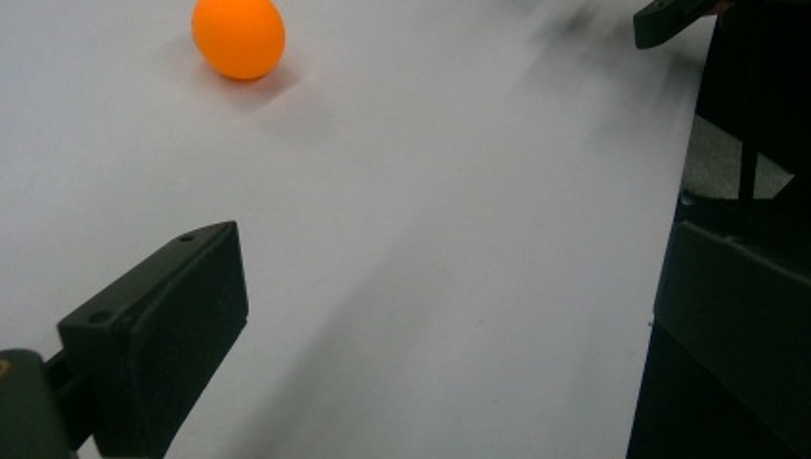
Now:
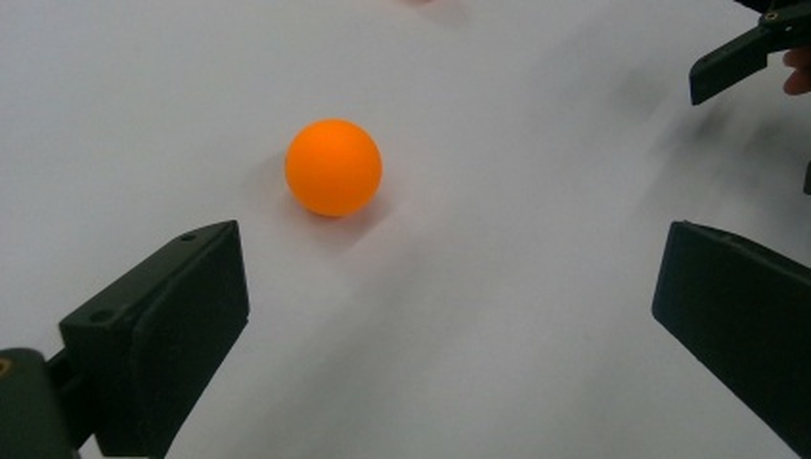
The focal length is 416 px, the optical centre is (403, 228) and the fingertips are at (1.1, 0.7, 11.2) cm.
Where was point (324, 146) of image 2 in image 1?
[230, 10]
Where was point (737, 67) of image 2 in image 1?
out of view
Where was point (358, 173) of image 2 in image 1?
[264, 38]
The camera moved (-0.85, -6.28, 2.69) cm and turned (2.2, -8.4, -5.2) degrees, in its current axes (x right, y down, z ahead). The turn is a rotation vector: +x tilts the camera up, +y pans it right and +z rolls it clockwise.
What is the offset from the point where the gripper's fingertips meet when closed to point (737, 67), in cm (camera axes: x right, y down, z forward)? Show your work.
Same point in image 1: out of view, so can't triangulate
Estimated depth ~ 21.9 cm
Right of the camera ~ 17.8 cm
Down from the camera ~ -8.6 cm
From the fingertips = (right, down, depth) - fingertips = (17.8, -8.6, 21.9) - (1.1, 0.7, 11.2) = (16.7, -9.3, 10.7) cm
Between the fingers? no
